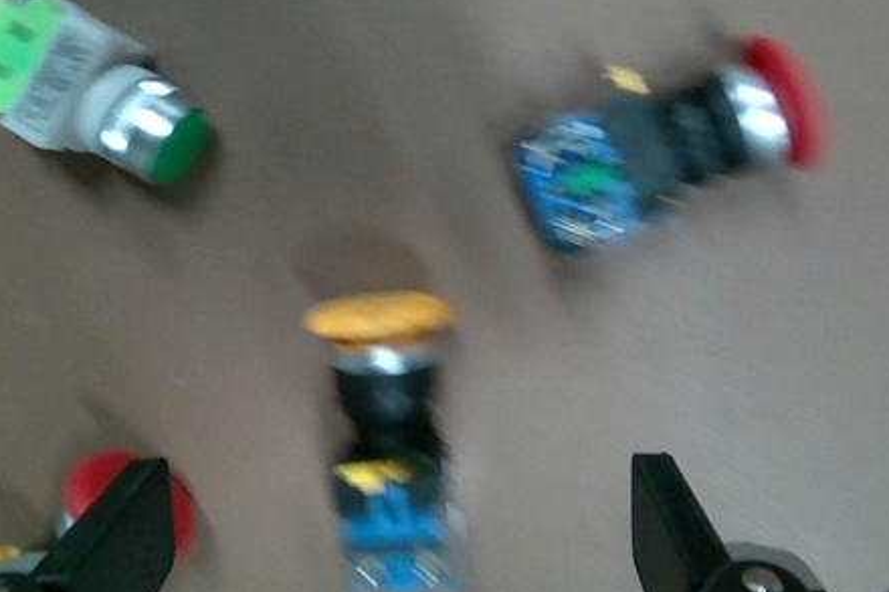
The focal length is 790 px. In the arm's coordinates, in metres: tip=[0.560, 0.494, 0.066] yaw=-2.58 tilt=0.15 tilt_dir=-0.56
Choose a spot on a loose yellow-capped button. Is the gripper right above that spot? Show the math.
Loose yellow-capped button: pixel (384, 425)
Spot straight below the gripper: (420, 416)
Error right in the image ≈ -0.009 m
Error up in the image ≈ -0.001 m
Image right, in the arm's axes = (cos(yaw), sin(yaw)) = (cos(-2.58), sin(-2.58)) = (-0.846, -0.533)
Image up, in the arm's axes = (-sin(yaw), cos(yaw)) = (0.533, -0.846)
Move = error right · image right + error up · image up = -0.009 · (-0.846, -0.533) + (-0.001) · (0.533, -0.846) = (0.007, 0.006) m
New position = tip + move = (0.560, 0.494) + (0.007, 0.006) = (0.567, 0.500) m
Length of the move = √(0.007² + 0.006²) = 0.009 m
Lined up (within 0.02 m)? 0.009 < 0.02, so yes
